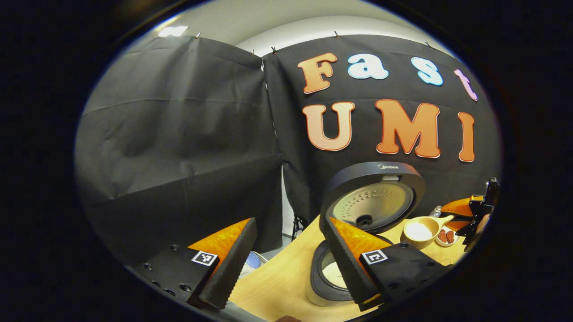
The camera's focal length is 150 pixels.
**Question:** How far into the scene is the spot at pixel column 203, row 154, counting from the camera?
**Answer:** about 23.7 in

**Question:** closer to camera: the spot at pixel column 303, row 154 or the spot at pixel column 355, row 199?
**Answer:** the spot at pixel column 355, row 199

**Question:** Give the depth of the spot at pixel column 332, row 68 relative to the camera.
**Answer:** about 27.3 in

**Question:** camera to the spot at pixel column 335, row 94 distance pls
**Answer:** about 29.2 in

